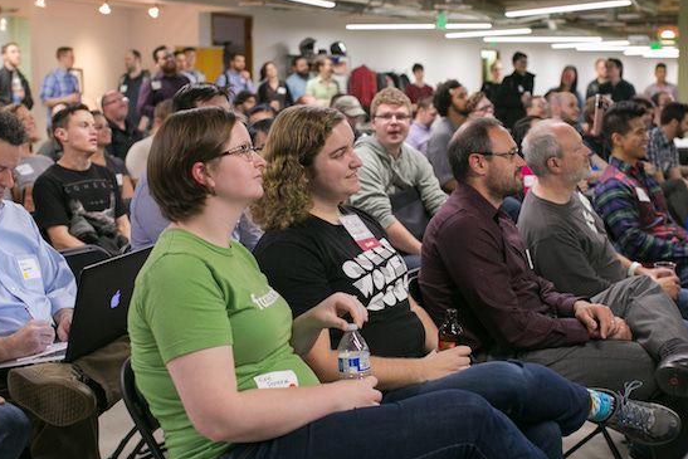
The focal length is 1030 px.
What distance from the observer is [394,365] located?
8.06 feet

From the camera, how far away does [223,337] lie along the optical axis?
6.13 feet

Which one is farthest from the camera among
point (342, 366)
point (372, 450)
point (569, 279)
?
point (569, 279)

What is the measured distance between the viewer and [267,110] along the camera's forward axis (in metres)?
8.42

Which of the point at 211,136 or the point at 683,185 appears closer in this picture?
the point at 211,136

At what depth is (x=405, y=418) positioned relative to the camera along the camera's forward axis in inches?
76.9

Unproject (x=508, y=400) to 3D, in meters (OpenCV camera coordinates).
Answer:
(0.38, 0.39, 2.33)

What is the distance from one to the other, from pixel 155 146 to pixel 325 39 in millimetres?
18509

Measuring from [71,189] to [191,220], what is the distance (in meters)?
2.84

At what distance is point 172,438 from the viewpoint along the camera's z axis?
6.57 feet

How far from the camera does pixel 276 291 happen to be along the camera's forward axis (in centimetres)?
241

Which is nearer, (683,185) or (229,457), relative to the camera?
(229,457)

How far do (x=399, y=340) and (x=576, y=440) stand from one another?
4.92 feet

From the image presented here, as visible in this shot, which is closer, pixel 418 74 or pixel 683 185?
pixel 683 185

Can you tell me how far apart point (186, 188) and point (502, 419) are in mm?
792

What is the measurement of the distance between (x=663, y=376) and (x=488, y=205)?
73cm

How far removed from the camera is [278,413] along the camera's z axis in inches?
74.6

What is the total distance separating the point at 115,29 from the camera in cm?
1712

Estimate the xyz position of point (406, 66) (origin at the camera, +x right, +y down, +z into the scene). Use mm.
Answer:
(1384, -3591, 22646)

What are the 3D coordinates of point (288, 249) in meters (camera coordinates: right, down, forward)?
(-0.14, 0.05, 2.52)

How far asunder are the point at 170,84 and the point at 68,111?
597cm

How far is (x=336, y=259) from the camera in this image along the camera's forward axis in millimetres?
2576

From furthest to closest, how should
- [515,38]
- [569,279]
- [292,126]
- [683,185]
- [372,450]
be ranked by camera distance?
1. [515,38]
2. [683,185]
3. [569,279]
4. [292,126]
5. [372,450]
